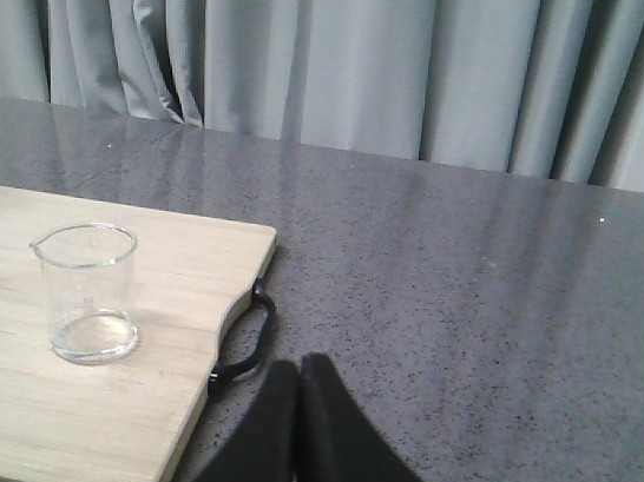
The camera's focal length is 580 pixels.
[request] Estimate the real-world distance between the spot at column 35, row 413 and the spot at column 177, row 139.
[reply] It comes to 0.504 metres.
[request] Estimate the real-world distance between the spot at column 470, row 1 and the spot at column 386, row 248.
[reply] It comes to 0.354 metres.
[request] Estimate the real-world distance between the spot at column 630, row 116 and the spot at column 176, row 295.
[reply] It comes to 0.592 metres.
